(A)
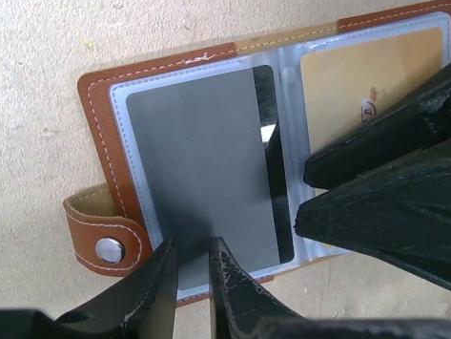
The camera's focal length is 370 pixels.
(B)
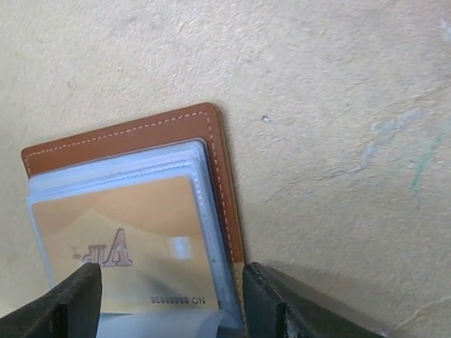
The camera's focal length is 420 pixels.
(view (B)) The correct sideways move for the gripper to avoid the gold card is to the right.
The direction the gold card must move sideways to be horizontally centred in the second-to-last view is left.
